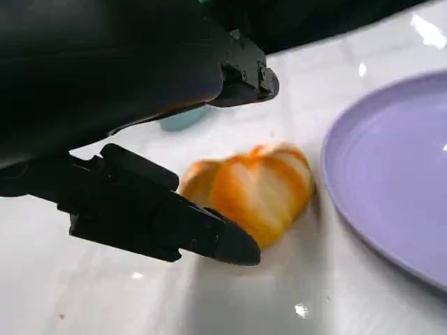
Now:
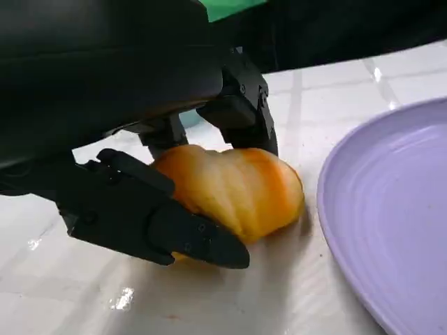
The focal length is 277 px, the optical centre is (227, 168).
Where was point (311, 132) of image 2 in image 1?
[303, 117]
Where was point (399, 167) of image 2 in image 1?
[378, 143]
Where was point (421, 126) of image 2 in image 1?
[392, 107]
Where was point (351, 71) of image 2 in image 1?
[329, 53]
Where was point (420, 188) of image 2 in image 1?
[395, 157]
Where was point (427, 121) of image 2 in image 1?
[396, 102]
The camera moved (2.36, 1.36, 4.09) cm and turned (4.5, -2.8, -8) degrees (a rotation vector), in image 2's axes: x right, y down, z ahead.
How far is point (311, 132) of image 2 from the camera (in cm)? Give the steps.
Match in image 1: (303, 117)
Lens distortion: small
Corrected for the turn = (303, 117) rotated by (-4.5, 2.8, 8) degrees = (322, 151)
Disparity in y = 151 - 132 = 19 px
Pixels from centre = 151 - 168 = -17 px
Depth = (focal length * move down - pixels from centre * move ahead) / disparity = (277 * 1.36 - (-17) * 4.09) / 19 = (376.72 - (-69.53)) / 19 = 446.25 / 19 = 23.5 cm
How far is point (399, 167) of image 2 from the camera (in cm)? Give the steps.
Match in image 1: (378, 143)
Lens distortion: small
Corrected for the turn = (378, 143) rotated by (-4.5, 2.8, 8) degrees = (396, 187)
Disparity in y = 187 - 167 = 20 px
Pixels from centre = 187 - 168 = 19 px
Depth = (focal length * move down - pixels from centre * move ahead) / disparity = (277 * 1.36 - 19 * 4.09) / 20 = (376.72 - 77.71) / 20 = 299.01 / 20 = 15.0 cm
